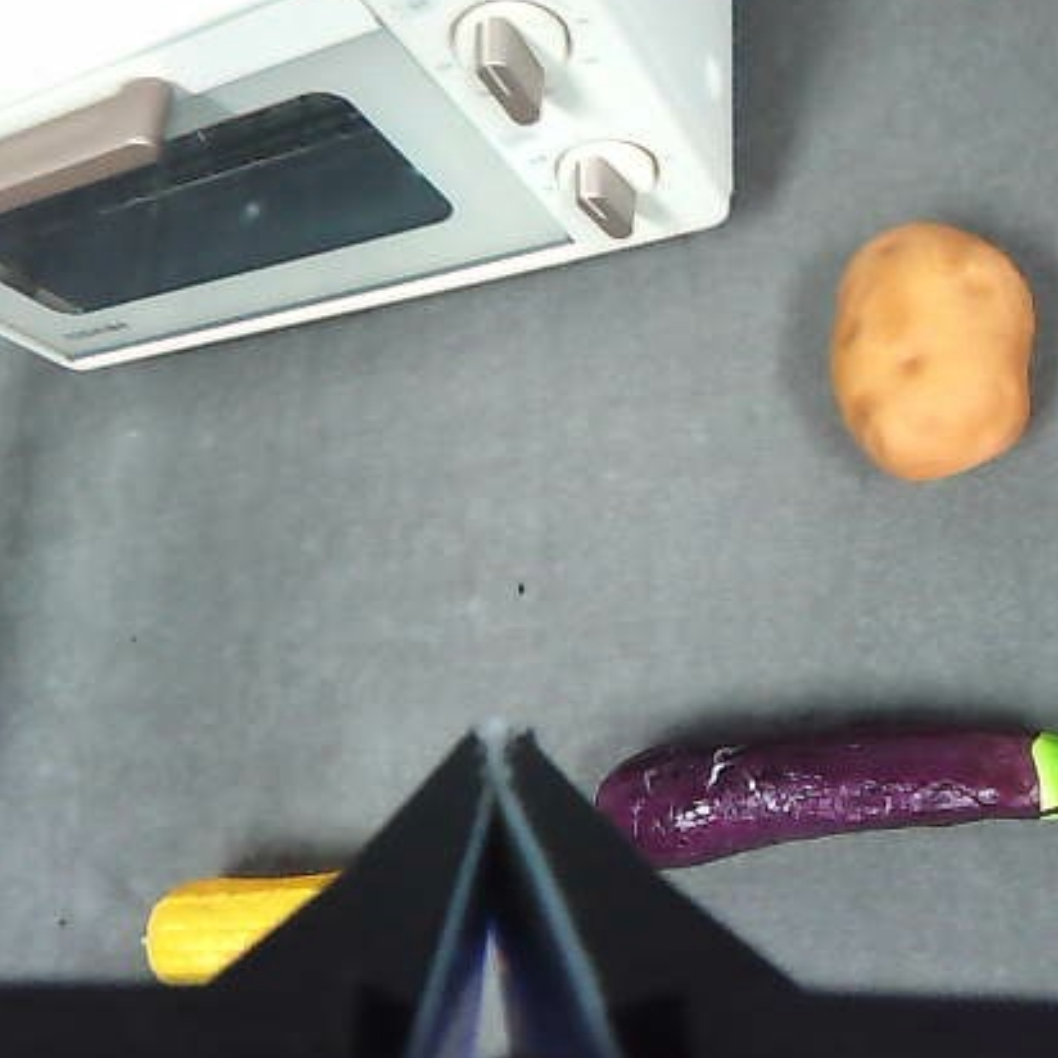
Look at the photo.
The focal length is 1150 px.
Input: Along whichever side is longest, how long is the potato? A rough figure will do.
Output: Around 9 centimetres, longest side.
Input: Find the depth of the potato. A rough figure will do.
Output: Close to 38 centimetres.
